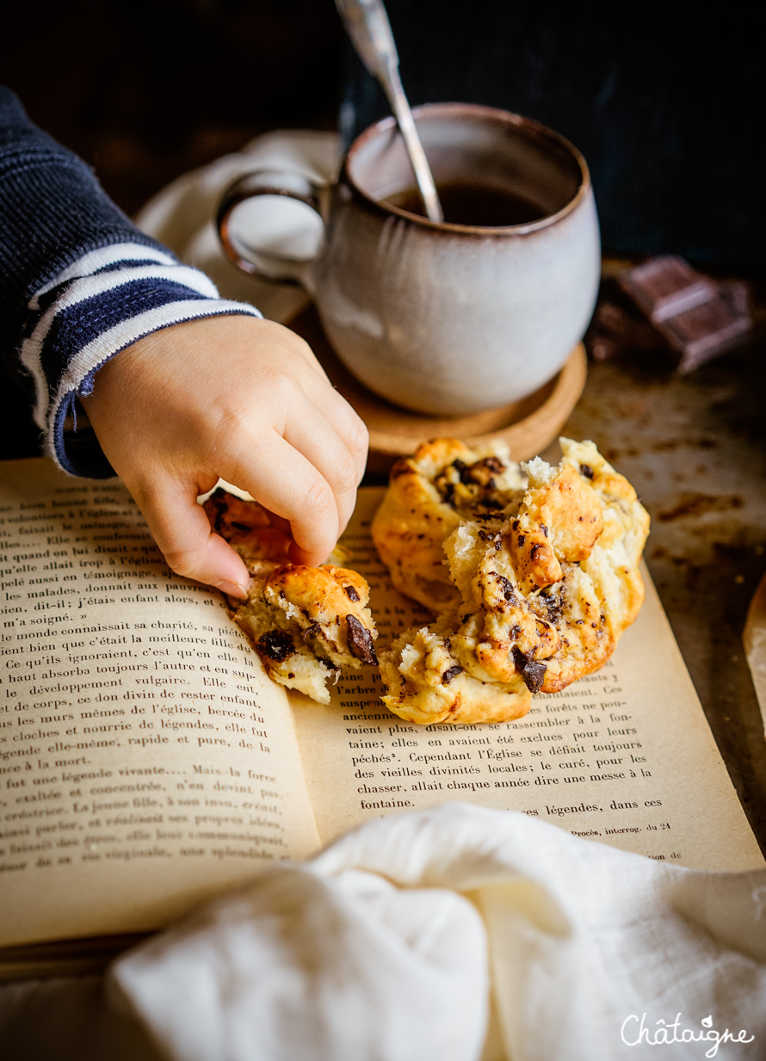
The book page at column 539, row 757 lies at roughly 0.281 m from the camera.
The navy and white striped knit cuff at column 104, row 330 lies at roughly 0.277 m from the camera.
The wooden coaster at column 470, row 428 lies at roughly 0.348 m from the camera.
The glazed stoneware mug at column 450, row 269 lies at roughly 0.298 m from the camera.
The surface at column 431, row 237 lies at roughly 0.295 m from the camera.
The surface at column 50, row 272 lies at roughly 0.295 m from the camera.
